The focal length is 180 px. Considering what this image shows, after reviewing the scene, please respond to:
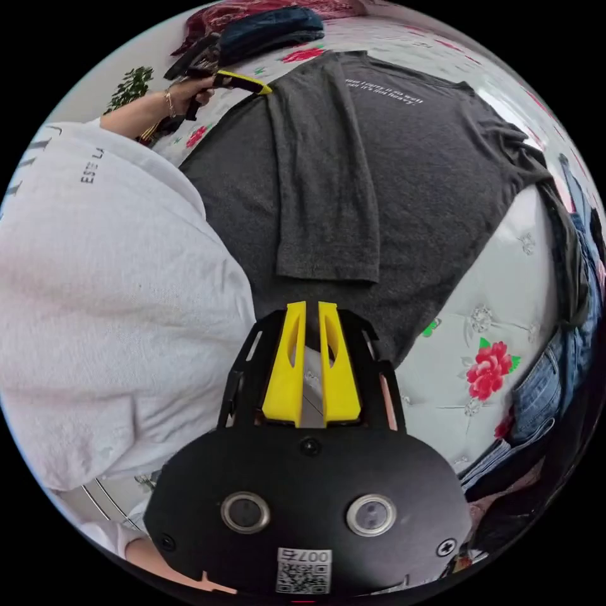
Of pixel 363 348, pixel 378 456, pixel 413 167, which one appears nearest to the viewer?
pixel 378 456

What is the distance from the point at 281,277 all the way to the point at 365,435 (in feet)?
0.629

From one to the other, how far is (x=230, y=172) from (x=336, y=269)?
0.250 metres

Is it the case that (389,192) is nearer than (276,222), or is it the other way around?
(389,192)

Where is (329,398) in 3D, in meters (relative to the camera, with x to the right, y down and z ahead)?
(0.010, 0.034, 0.064)

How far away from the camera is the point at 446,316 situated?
0.522 feet

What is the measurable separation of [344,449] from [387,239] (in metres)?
0.190

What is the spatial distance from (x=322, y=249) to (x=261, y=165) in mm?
174

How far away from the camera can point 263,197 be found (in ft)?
0.702

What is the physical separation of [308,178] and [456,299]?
0.750 ft

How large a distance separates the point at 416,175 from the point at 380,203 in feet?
0.209

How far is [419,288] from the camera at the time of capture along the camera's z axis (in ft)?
0.534

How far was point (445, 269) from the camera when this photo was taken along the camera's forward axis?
151 mm

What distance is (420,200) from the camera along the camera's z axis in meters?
0.151

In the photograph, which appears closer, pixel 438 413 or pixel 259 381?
pixel 259 381

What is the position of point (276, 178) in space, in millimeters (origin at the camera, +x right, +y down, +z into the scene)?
(-39, -185, 207)

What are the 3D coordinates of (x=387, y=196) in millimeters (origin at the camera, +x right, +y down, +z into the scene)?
(94, -128, 163)

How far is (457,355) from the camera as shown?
15.7 cm

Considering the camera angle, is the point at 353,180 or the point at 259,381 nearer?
the point at 259,381

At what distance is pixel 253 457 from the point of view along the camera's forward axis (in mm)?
41

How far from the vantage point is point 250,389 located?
6.6 cm

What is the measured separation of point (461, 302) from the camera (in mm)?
152

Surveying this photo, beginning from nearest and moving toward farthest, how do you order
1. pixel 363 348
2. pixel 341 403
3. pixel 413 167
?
pixel 341 403, pixel 363 348, pixel 413 167
